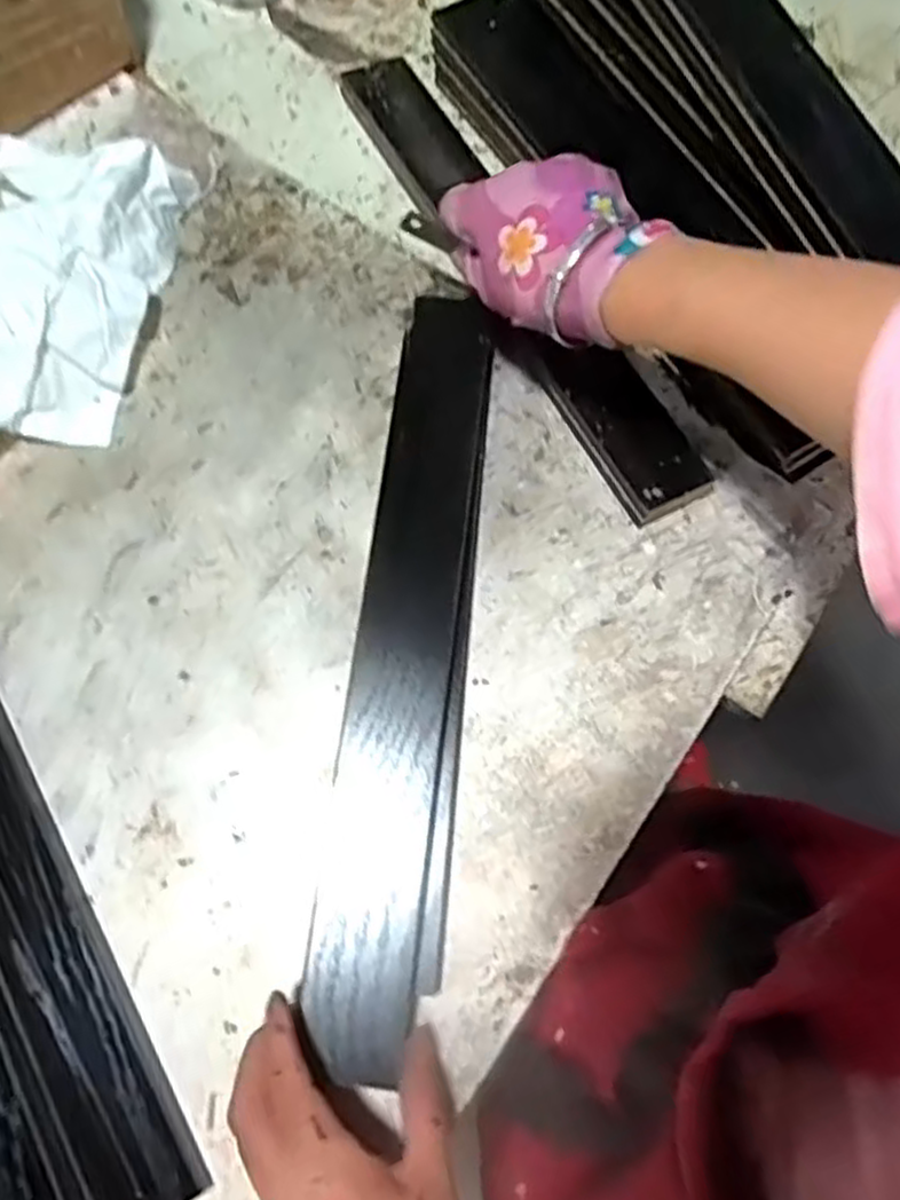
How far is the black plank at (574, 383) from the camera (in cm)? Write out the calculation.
Edge pixels: (353, 71), (680, 505)
True size: about 35.3 cm
Size in pixels = sqrt((680 - 353)^2 + (505 - 71)^2) = 543 px
Focal length: about 800 px
Distance from the camera = focal length * true size / size in pixels = 800 * 35.3 / 543 = 52.0 cm
